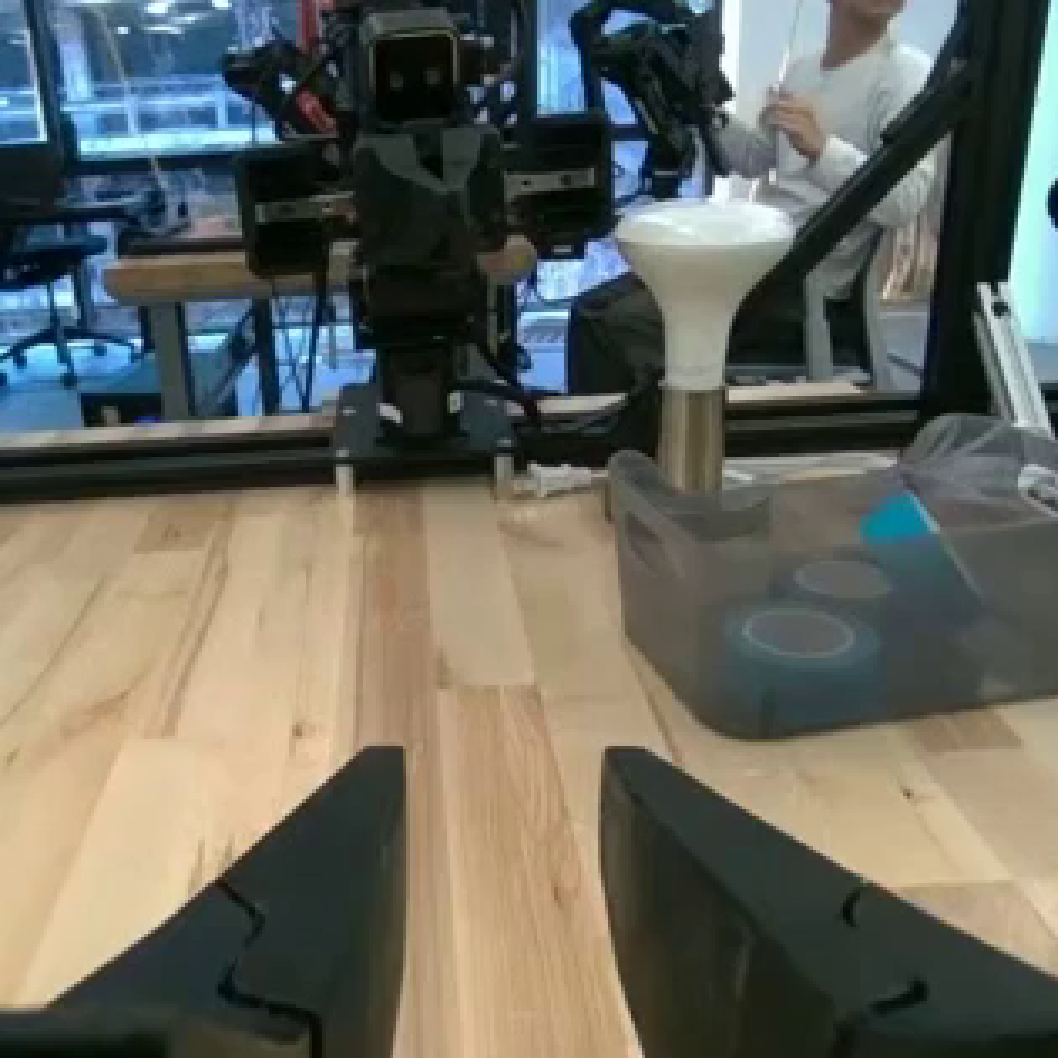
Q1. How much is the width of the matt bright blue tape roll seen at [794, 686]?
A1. Approximately 63 millimetres.

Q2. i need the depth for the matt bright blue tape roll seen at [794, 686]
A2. Approximately 416 millimetres.

